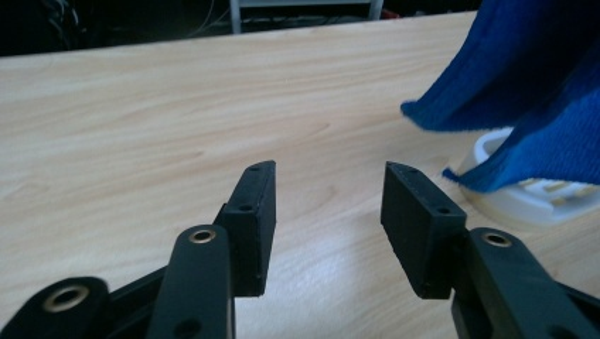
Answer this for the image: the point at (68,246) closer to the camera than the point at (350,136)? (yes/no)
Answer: yes
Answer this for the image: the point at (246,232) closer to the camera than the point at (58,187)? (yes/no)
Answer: yes
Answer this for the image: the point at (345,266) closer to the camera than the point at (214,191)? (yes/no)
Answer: yes
